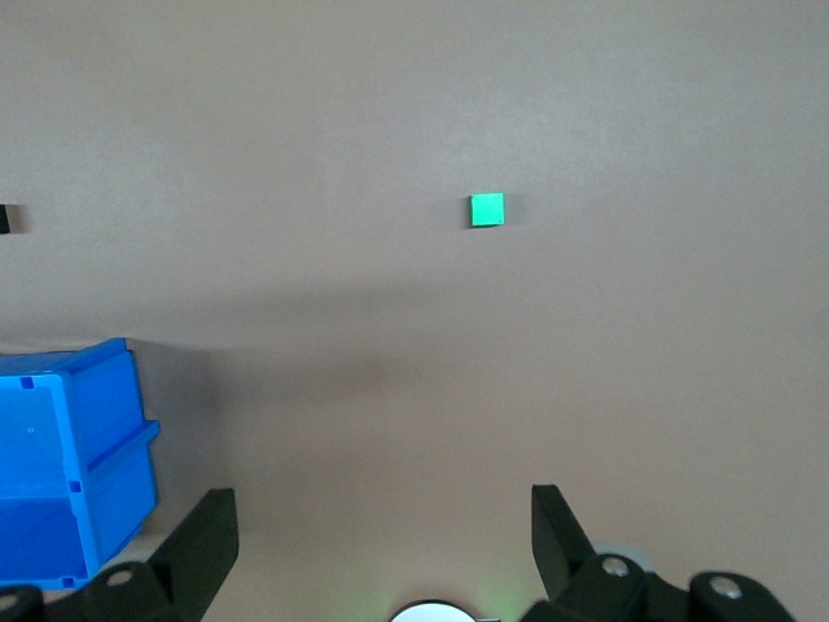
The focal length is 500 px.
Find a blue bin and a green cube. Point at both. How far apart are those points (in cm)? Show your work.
Blue bin: pixel (75, 434), depth ≈ 52.1 cm
Green cube: pixel (487, 206), depth ≈ 55.7 cm
Difference in the image plane ≈ 50.1 cm
Depth difference = 55.7 − 52.1 = 3.6 cm
Distance = √(difference in the image plane² + depth difference²) = √(50.1² + 3.6²) = 50.2 cm
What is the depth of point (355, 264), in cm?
60.7
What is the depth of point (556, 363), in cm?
61.8
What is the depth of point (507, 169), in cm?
57.4
